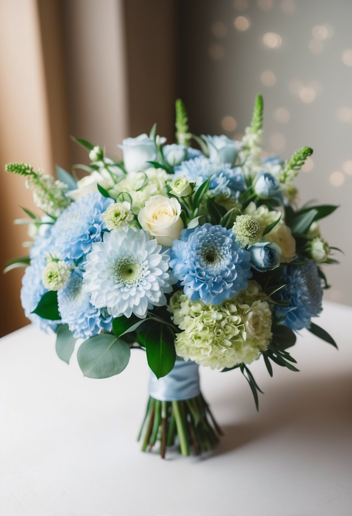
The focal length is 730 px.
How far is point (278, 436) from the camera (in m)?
0.818
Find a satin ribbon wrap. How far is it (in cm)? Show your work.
Pixel: (176, 382)
Opposite edges: (150, 394), (198, 373)
Size in pixels = sqrt((198 - 150)^2 + (394 - 373)^2) = 52 px
Physical size: about 5.7 cm
Depth = focal length * physical size / size in pixels = 730 * 5.7 / 52 = 80.0 cm
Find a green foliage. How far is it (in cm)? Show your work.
Pixel: (159, 349)
Opposite edges: (153, 327), (165, 375)
Size in pixels = sqrt((165 - 153)^2 + (375 - 327)^2) = 49 px
Physical size: about 4.7 cm
Depth = focal length * physical size / size in pixels = 730 * 4.7 / 49 = 70.0 cm
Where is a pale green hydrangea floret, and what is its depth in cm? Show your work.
Pixel: (220, 331)
Opposite edges: (175, 323), (271, 334)
Size in pixels = sqrt((271 - 175)^2 + (334 - 323)^2) = 97 px
Physical size: about 8.9 cm
Depth = focal length * physical size / size in pixels = 730 * 8.9 / 97 = 67.0 cm
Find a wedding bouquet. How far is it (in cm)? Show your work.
Pixel: (176, 265)
Opposite edges: (8, 267), (333, 260)
Size in pixels = sqrt((333 - 8)^2 + (267 - 260)^2) = 325 px
Physical size: about 31.6 cm
Depth = focal length * physical size / size in pixels = 730 * 31.6 / 325 = 71.0 cm
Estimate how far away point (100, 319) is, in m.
0.696
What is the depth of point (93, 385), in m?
0.910
